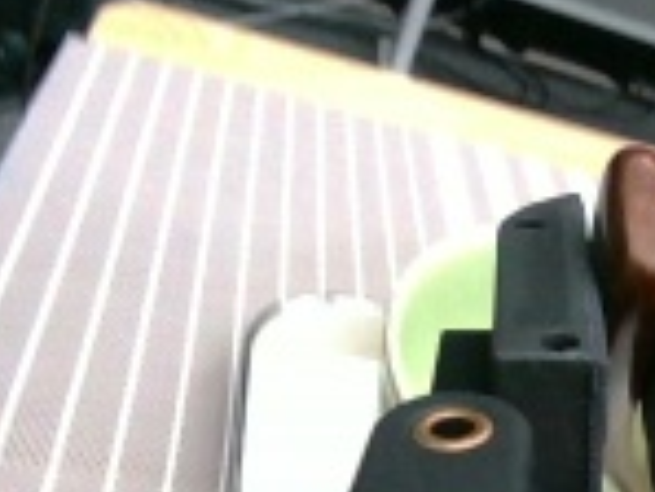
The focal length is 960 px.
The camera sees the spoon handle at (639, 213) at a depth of 8.7cm.
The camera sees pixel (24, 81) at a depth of 149.9cm.
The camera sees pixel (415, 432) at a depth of 7.1cm.
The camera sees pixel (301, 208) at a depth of 35.3cm.
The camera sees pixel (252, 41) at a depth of 45.6cm.
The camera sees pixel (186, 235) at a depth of 32.3cm.
